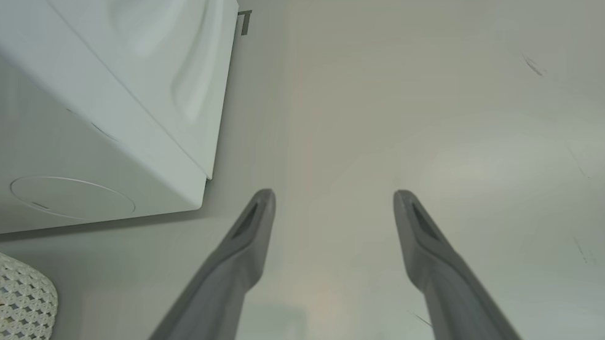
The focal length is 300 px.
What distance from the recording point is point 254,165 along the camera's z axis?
0.426 m

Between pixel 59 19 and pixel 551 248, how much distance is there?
1.485 feet

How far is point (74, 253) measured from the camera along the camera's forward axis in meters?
0.395

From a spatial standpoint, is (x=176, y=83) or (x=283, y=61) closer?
(x=176, y=83)

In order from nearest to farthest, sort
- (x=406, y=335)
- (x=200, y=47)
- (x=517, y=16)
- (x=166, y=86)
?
(x=406, y=335)
(x=166, y=86)
(x=200, y=47)
(x=517, y=16)

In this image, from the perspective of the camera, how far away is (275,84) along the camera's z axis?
0.521 metres

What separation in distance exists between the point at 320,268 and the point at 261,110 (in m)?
0.275

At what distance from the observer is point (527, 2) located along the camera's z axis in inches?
20.46

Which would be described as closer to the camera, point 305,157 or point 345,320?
point 345,320

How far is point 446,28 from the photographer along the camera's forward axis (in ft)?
1.708

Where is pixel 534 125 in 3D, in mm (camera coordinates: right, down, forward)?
(293, -57, 369)

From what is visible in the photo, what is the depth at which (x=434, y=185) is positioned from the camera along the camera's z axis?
34.9cm

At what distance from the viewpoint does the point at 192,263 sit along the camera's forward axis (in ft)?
1.162

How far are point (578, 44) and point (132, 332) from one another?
0.711 metres

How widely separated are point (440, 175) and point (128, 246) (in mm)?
394

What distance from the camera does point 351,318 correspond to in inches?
11.18

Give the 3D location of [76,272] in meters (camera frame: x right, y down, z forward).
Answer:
(-0.281, 0.128, 0.378)

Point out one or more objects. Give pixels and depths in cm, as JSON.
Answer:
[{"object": "washing machine", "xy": [131, 55], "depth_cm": 28.6}]
